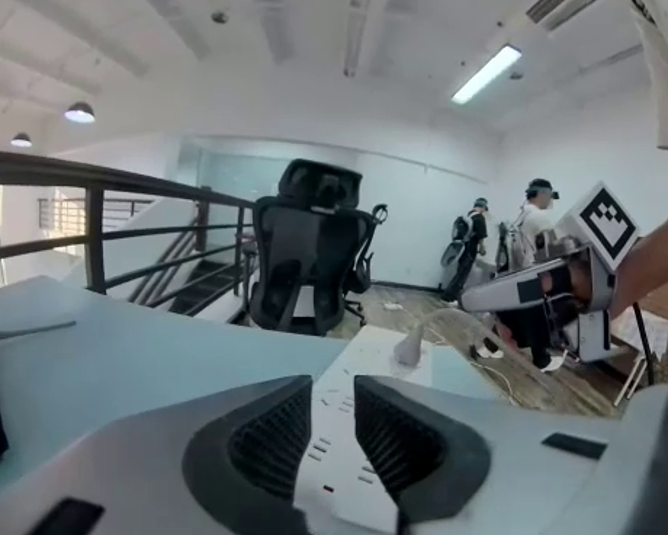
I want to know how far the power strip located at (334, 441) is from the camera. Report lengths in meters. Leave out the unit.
0.11
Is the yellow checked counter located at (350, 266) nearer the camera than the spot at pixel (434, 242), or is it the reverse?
Can't see any yellow checked counter
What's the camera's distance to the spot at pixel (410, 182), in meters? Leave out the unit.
3.43
